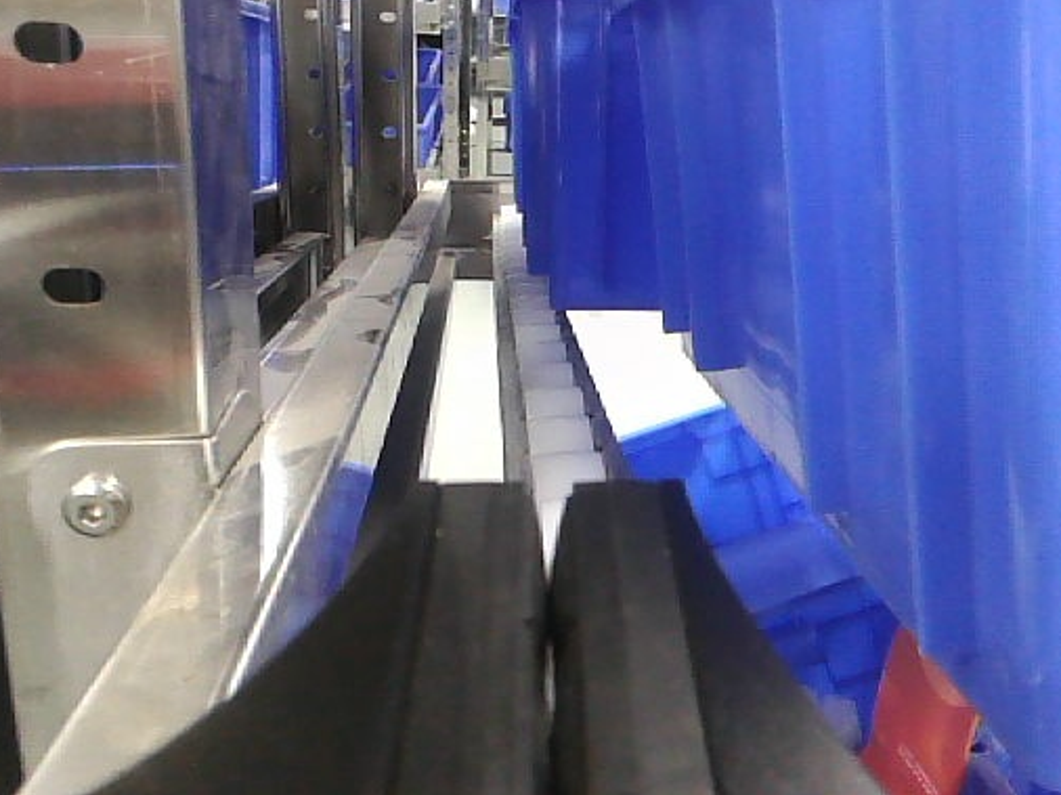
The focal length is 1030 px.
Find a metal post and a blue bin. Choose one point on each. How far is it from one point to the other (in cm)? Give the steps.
Metal post: pixel (395, 141), depth: about 90.8 cm
Blue bin: pixel (581, 135), depth: about 51.2 cm
Offset in the image plane: about 14.9 cm
Depth offset = 90.8 - 51.2 = 39.6 cm
Total distance = sqrt(offset in the image plane^2 + depth offset^2) = sqrt(14.9^2 + 39.6^2) = 42.3 cm
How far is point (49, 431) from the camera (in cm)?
23.1
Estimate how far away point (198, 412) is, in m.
0.24
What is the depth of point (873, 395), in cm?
22.5
